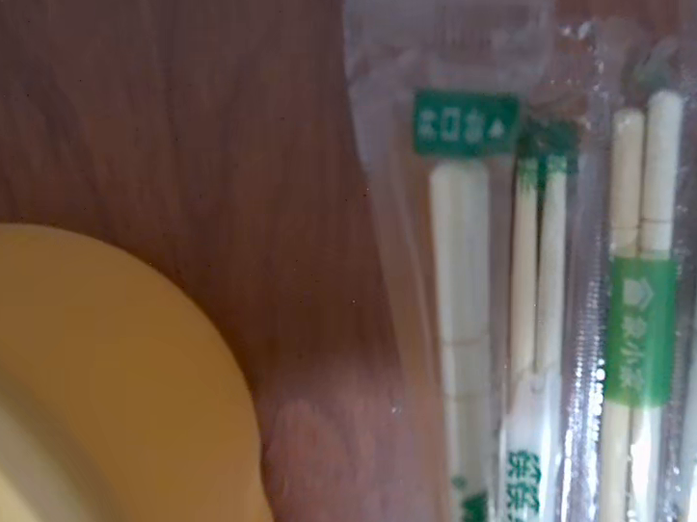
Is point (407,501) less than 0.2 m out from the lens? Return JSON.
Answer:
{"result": true}
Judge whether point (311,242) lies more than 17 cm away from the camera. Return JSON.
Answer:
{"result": false}
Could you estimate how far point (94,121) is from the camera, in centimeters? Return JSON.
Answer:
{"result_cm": 13.5}
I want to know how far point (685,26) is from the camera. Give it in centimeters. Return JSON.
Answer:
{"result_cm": 10.2}
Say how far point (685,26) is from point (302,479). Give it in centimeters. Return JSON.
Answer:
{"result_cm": 11.2}
